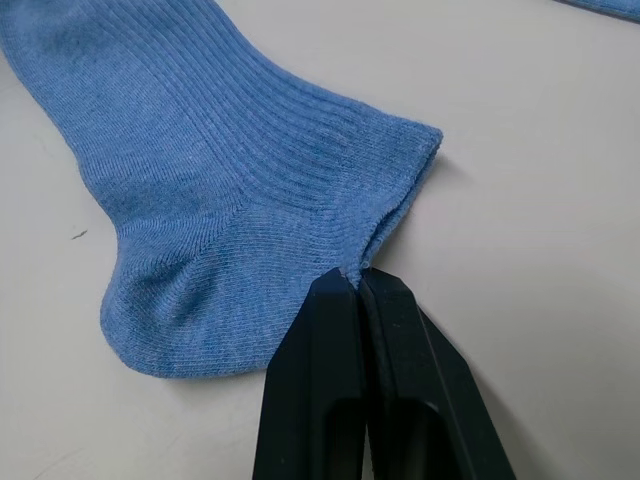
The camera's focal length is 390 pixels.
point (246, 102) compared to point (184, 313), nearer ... Point (184, 313)
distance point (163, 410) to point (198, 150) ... 7.7 cm
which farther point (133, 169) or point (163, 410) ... Point (133, 169)
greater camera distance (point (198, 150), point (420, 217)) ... Point (198, 150)
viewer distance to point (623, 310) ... 8.6 cm
